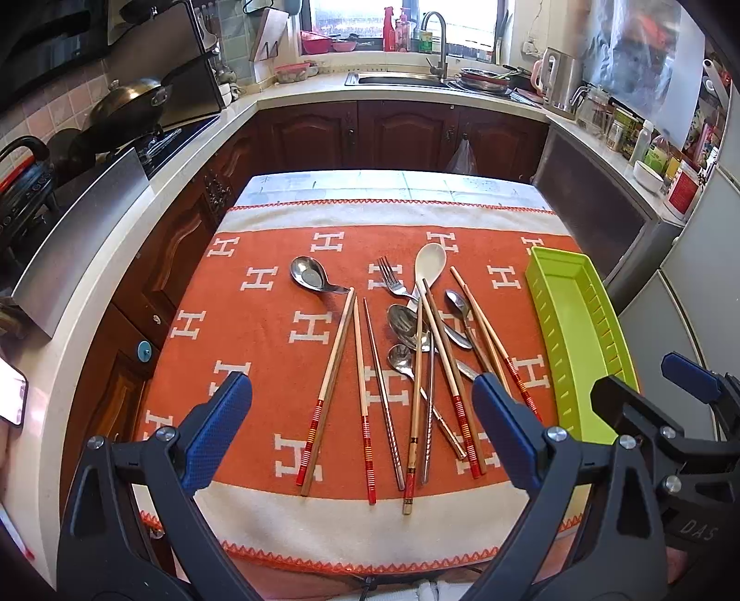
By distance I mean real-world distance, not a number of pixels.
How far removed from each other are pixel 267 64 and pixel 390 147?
2.208 feet

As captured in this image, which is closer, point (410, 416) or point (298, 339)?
point (410, 416)

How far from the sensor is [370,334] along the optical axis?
32.2cm

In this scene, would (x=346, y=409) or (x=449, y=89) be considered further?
(x=449, y=89)

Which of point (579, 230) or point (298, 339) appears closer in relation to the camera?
point (298, 339)

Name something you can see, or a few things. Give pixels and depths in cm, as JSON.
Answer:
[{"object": "fork", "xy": [393, 279], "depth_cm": 36.9}, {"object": "cloth-covered tabletop", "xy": [259, 333], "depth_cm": 32.7}]

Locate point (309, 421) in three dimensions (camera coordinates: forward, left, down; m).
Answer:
(0.261, 0.054, 0.130)

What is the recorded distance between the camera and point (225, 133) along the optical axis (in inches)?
23.47

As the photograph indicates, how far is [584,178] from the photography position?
667 mm

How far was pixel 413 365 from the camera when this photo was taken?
0.977 feet

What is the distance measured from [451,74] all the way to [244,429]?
5.326 ft

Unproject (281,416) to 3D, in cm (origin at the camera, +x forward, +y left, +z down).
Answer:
(26.4, 8.3, 12.8)

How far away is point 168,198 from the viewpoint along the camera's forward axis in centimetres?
41.7

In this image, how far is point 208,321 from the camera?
336 mm

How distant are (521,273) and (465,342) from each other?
0.164 meters

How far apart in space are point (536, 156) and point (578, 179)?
0.294 m

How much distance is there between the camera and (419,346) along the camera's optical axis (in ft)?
0.981

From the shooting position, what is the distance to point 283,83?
0.961 meters
